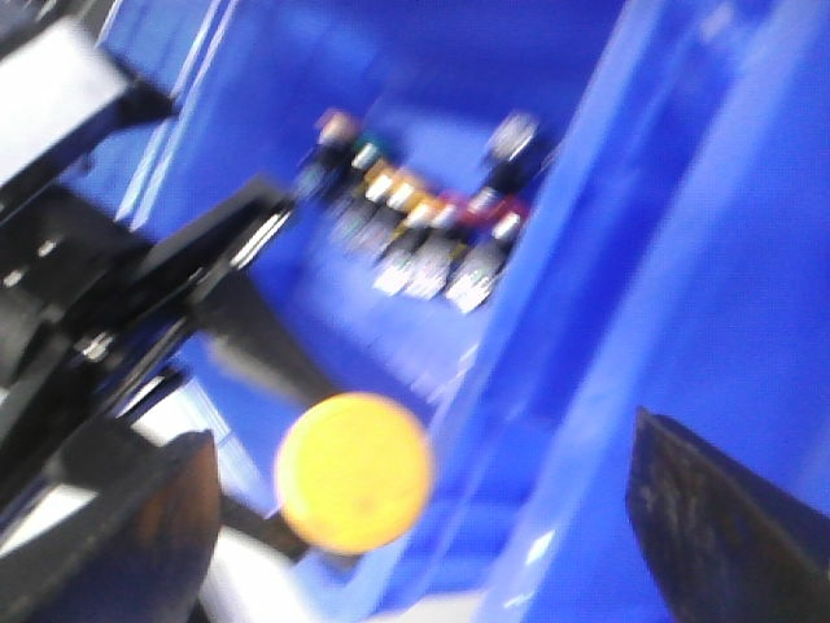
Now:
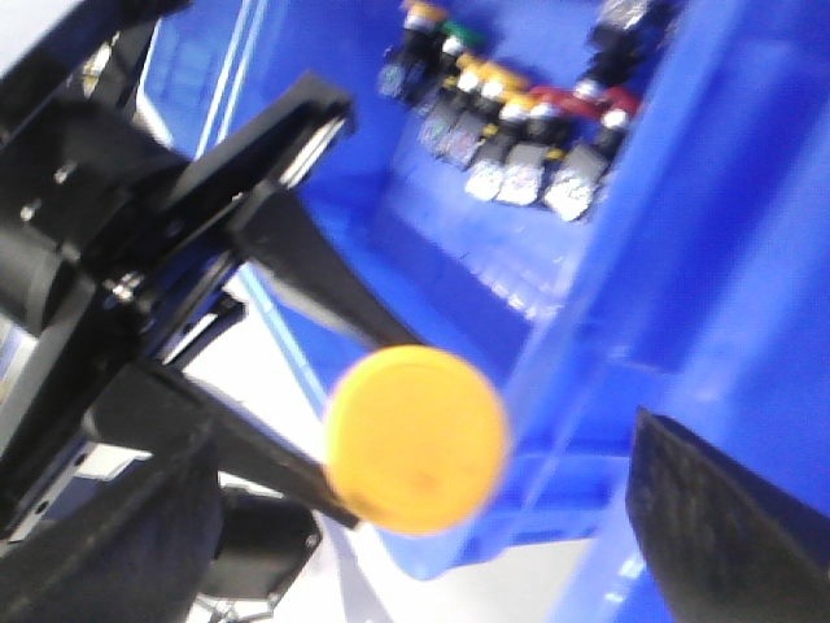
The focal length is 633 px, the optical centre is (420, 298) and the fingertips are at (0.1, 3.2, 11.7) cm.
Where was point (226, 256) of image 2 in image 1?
[178, 327]
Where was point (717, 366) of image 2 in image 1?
[596, 410]
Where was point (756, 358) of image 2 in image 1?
[626, 400]
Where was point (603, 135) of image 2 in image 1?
[501, 233]
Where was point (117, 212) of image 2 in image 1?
[99, 279]
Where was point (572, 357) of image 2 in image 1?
[477, 418]
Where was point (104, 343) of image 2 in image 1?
[59, 402]
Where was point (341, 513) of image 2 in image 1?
[288, 544]
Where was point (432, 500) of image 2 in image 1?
[373, 520]
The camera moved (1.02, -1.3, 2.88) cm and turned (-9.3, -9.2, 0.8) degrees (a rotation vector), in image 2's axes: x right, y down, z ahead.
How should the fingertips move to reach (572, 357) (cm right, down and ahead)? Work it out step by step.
In image 1: (477, 418)
Lens distortion: small
Corrected for the turn = (477, 418) rotated by (9.3, 9.2, -0.8) degrees = (581, 314)
Disparity in y = 314 − 357 = -43 px
Pixels from centre = 314 − 298 = 16 px
Depth = (focal length × move down − pixels from centre × move ahead) ÷ disparity = (633 × (-1.3) − 16 × 2.88) ÷ (-43) = (-822.9 − 46.08) ÷ (-43) = -868.98 ÷ (-43) = 20.2 cm
Right of the camera = (x − centre x) × depth ÷ focal length = (572 − 420) × 20.2 ÷ 633 = 4.9 cm
Down from the camera = (y − centre y) × depth ÷ focal length = (357 − 298) × 20.2 ÷ 633 = 1.9 cm
Offset = (right, down, depth) − fingertips = (4.9, 1.9, 20.2) − (0.1, 3.2, 11.7) = (4.8, -1.3, 8.5) cm
Between the fingers? no
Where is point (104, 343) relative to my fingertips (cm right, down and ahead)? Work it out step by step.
In image 1: (59, 402)
Lens distortion: small
Corrected for the turn = (59, 402) rotated by (9.3, 9.2, -0.8) degrees = (188, 298)
Disparity in x = 188 − 104 = 84 px
Pixels from centre = 188 − 420 = -232 px
Depth = (focal length × move right − pixels from centre × move ahead) ÷ disparity = (633 × 1.02 − (-232) × 2.88) ÷ 84 = (645.66 − (-668.16)) ÷ 84 = 1313.82 ÷ 84 = 15.6 cm
Right of the camera = (x − centre x) × depth ÷ focal length = (104 − 420) × 15.6 ÷ 633 = -7.8 cm
Down from the camera = (y − centre y) × depth ÷ focal length = (343 − 298) × 15.6 ÷ 633 = 1.1 cm
Offset = (right, down, depth) − fingertips = (-7.8, 1.1, 15.6) − (0.1, 3.2, 11.7) = (-7.9, -2.1, 3.9) cm
Between the fingers? no
